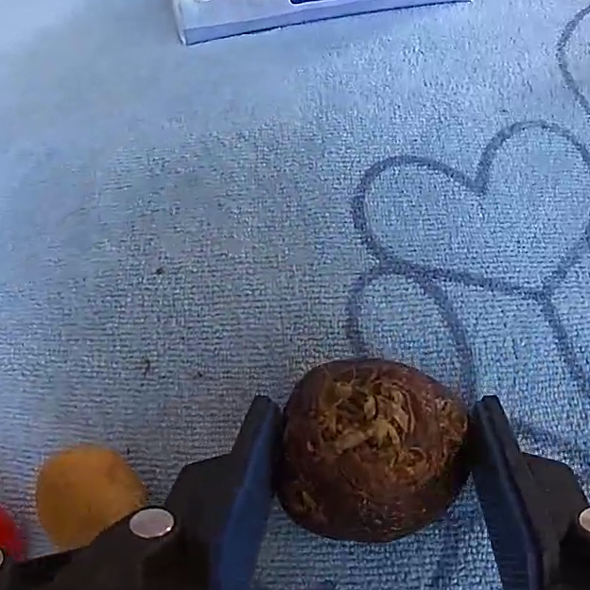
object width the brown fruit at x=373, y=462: 3.5 cm
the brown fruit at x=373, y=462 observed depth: 10.2 cm
